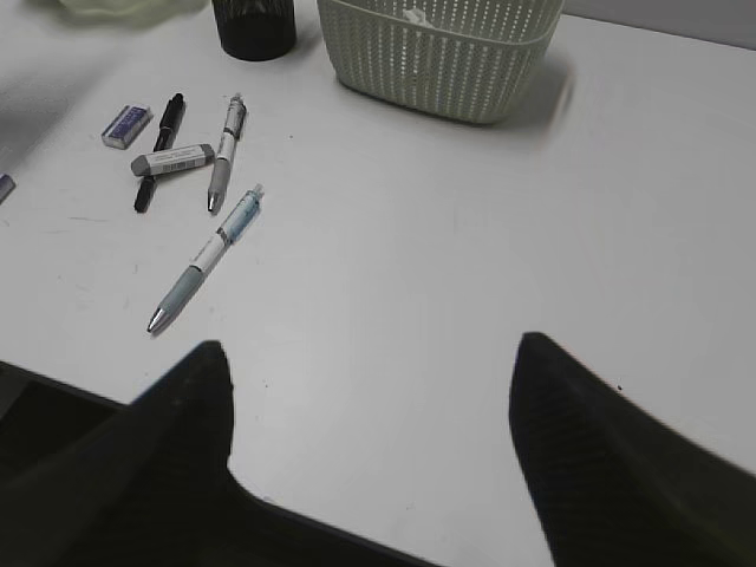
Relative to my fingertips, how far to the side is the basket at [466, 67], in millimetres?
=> 80 to the right
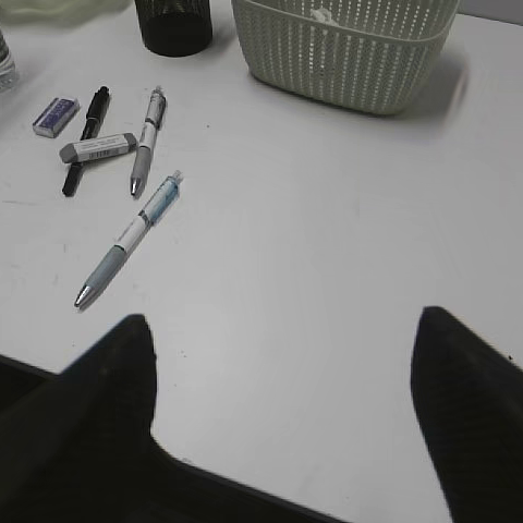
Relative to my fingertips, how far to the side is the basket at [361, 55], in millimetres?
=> 71 to the right
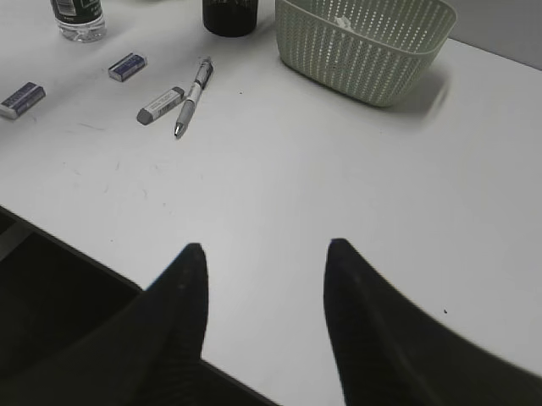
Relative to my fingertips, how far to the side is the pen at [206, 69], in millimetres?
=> 70 to the left
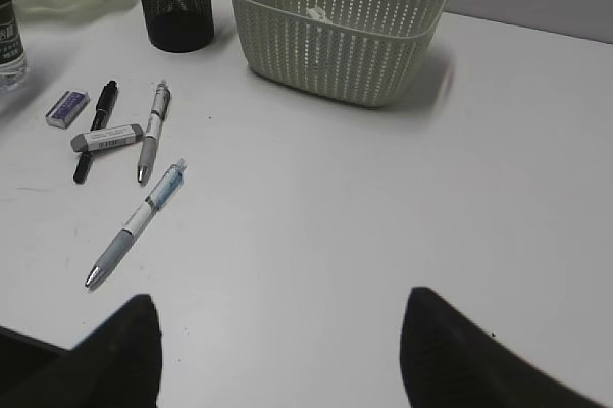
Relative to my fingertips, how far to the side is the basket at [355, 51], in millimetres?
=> 73 to the right
